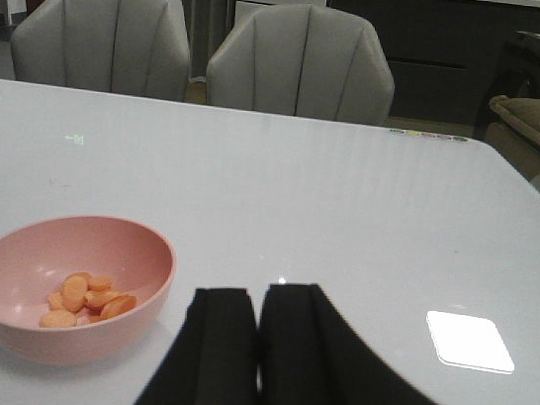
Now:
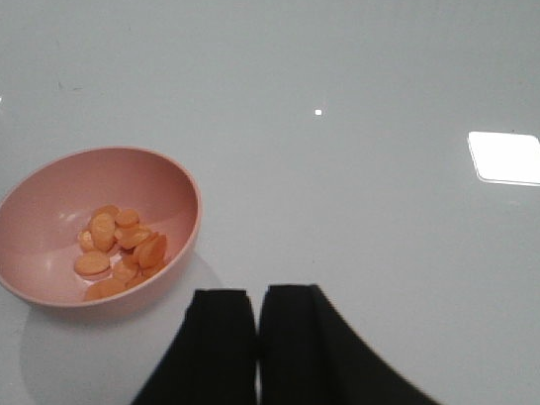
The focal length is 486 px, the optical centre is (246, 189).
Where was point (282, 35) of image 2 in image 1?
[257, 166]
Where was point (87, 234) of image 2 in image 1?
[58, 295]
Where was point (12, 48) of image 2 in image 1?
[12, 150]
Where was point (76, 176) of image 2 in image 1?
[59, 238]
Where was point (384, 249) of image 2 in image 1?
hidden
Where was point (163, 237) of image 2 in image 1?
[133, 297]
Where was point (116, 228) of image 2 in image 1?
[87, 290]
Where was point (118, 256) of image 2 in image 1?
[85, 318]
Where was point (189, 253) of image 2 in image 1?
[159, 305]
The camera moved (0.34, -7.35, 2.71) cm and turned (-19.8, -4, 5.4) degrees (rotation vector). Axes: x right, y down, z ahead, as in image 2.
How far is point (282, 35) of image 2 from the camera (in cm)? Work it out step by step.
Match in image 1: (257, 166)
Lens distortion: small
With the camera's turn undone = (257, 166) rotated by (19.8, 4, -5.4) degrees = (283, -15)
Shift in y = -15 - 35 = -50 px
Pixels from centre = -15 - 189 = -204 px
Depth = (focal length * move down - pixels from centre * move ahead) / shift = (486 * (-7.35) - (-204) * 2.71) / (-50) = (-3572.1 - (-552.84)) / (-50) = -3019.26 / (-50) = 60.4 cm
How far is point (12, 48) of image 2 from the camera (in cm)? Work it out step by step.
Match in image 1: (12, 150)
Lens distortion: small
With the camera's turn undone = (12, 150) rotated by (19.8, 4, -5.4) degrees = (24, -4)
Shift in y = -4 - 48 = -52 px
Pixels from centre = -4 - 189 = -193 px
Depth = (focal length * move down - pixels from centre * move ahead) / shift = (486 * (-7.35) - (-193) * 2.71) / (-52) = (-3572.1 - (-523.03)) / (-52) = -3049.07 / (-52) = 58.6 cm
